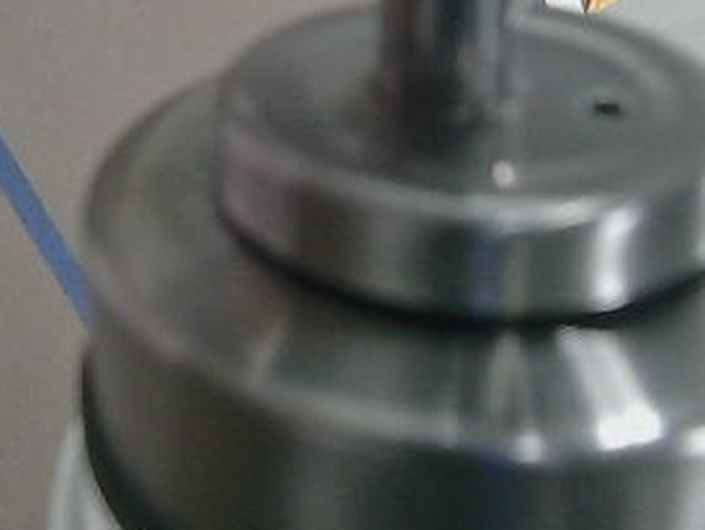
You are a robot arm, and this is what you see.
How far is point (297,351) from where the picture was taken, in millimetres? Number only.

155

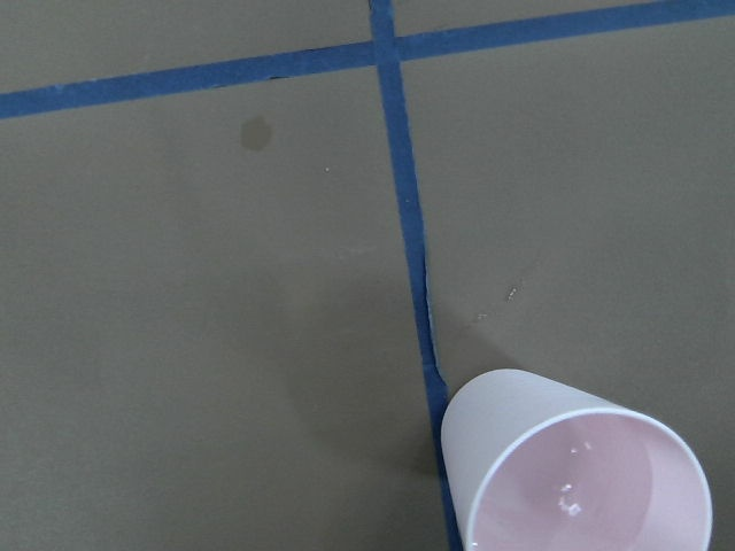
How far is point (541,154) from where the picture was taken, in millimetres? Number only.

234

